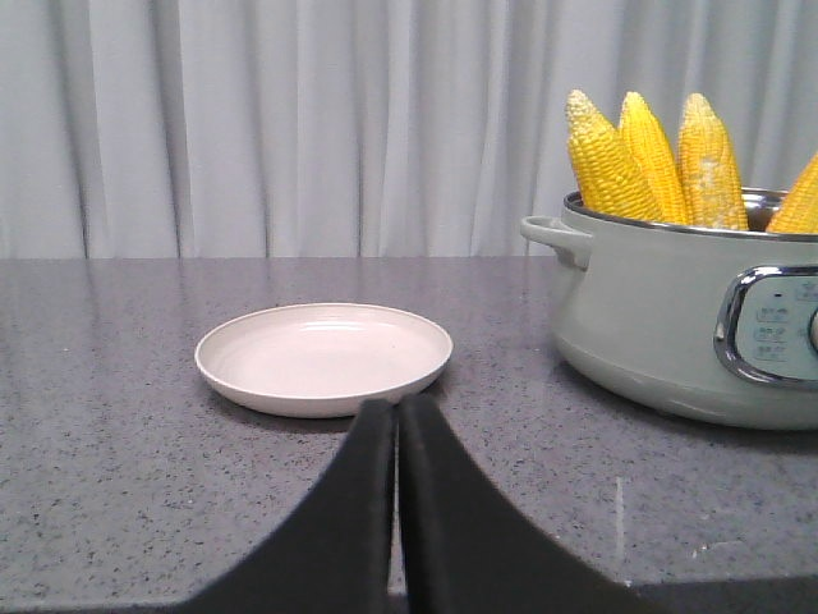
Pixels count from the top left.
Query: Moving the pot located at (692, 320) which way, left or right, would make it less off-centre in the picture? Format: JSON
Result: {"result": "left"}
Query: To slide the pot located at (692, 320) to the horizontal centre of the photo, which way should it move, left or right? Format: JSON
Result: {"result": "left"}
